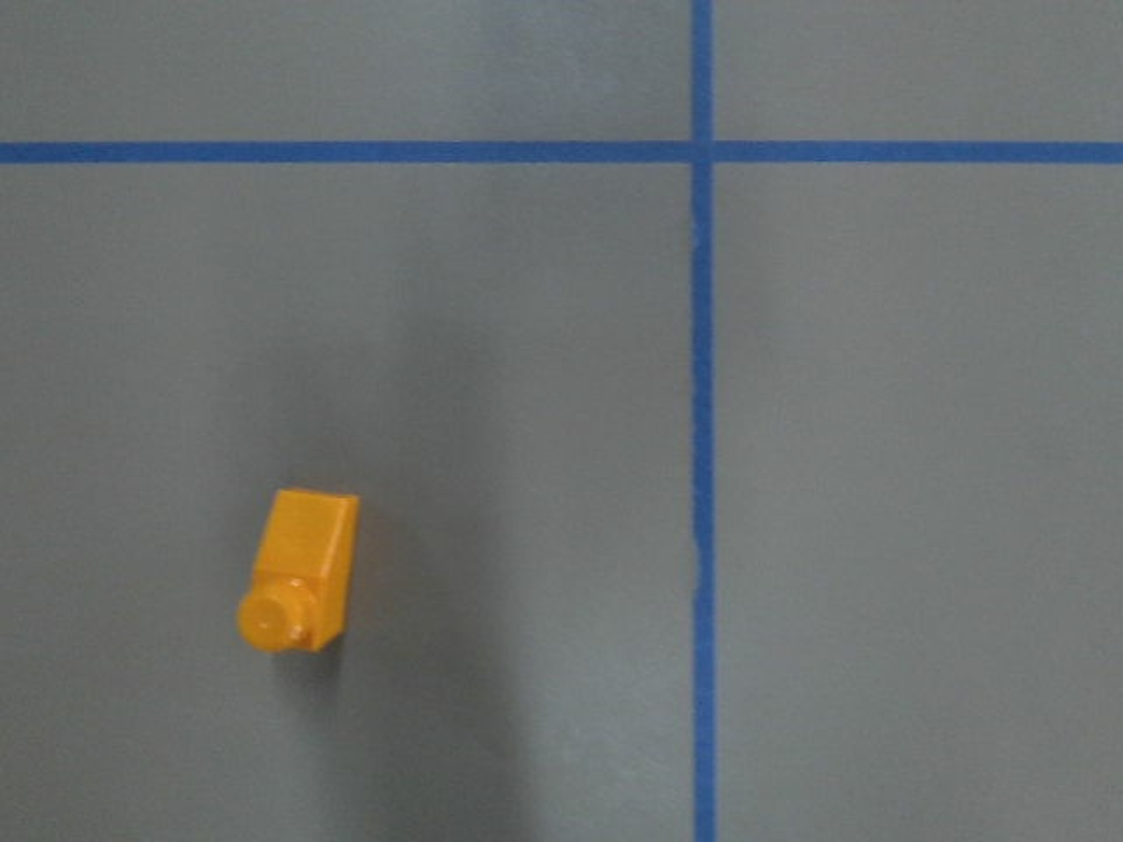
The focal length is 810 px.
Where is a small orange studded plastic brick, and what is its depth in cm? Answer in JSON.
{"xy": [293, 606], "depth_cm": 32.6}
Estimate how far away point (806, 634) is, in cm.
37.1
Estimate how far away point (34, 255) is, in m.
0.381
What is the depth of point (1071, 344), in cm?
37.3
